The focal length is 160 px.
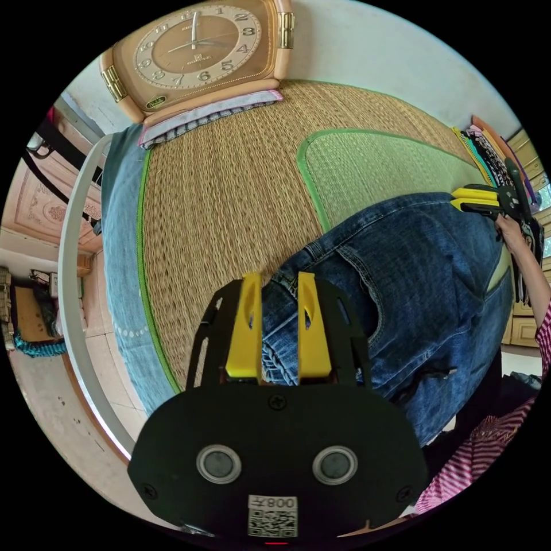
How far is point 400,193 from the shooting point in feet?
0.666

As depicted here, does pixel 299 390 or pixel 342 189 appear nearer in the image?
pixel 299 390

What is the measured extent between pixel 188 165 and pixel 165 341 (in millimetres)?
263

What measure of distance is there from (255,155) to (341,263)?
0.650 feet

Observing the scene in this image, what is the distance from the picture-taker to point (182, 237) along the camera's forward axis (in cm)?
18.5

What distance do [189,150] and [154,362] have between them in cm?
33.7

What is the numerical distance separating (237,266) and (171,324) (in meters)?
0.117

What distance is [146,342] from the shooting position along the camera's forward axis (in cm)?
17.1

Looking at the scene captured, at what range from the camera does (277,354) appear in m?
0.155

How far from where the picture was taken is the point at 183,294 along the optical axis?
0.181 meters

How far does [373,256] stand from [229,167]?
0.228m

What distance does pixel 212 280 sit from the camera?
0.603ft

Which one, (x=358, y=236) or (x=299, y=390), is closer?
(x=299, y=390)

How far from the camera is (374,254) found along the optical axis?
0.169 meters

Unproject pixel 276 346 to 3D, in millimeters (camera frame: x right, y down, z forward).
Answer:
(-3, 66, 155)

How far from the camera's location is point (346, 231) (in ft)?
0.582

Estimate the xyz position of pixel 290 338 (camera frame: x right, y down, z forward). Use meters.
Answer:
(0.010, 0.057, 0.154)

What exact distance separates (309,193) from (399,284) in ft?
0.545

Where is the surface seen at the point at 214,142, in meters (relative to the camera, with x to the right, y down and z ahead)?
(-0.107, -0.230, 0.196)

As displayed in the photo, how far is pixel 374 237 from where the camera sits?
0.574 feet
